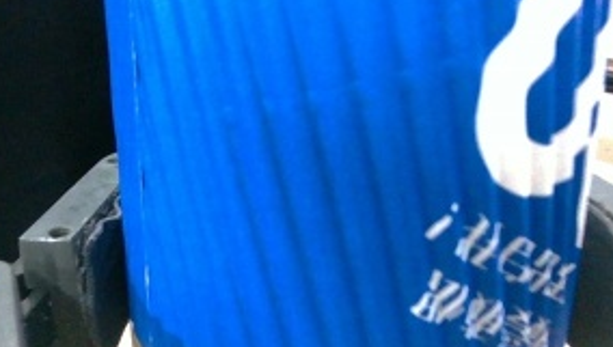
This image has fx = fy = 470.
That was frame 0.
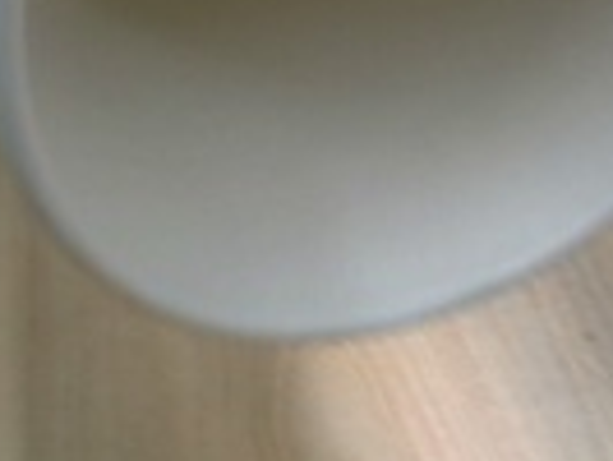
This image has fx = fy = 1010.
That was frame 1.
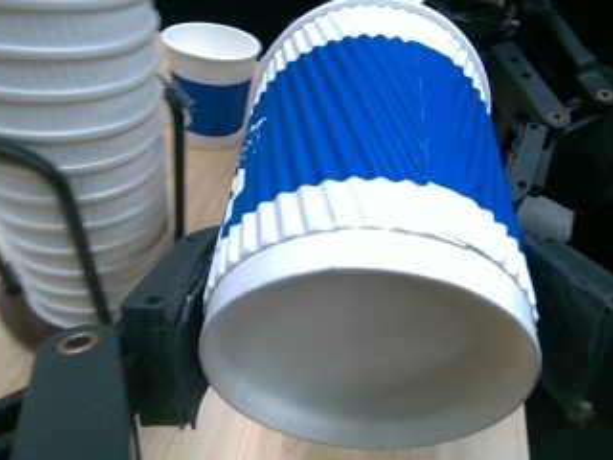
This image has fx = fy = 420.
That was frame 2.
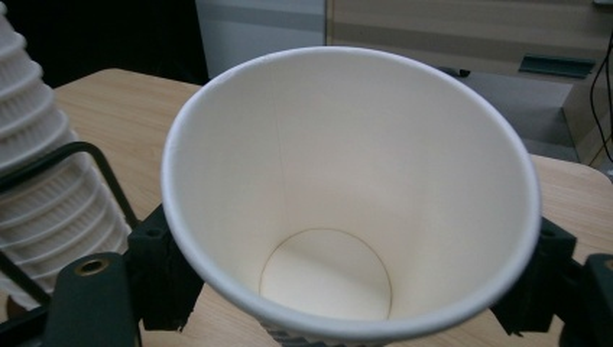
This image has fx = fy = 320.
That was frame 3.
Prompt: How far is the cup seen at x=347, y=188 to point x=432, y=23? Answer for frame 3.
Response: ~54.6 inches

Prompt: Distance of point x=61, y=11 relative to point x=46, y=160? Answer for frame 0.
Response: ~15.0 inches

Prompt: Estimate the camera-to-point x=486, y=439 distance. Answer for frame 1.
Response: ~9.2 inches

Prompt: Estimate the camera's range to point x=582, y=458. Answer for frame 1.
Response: ~9.0 inches

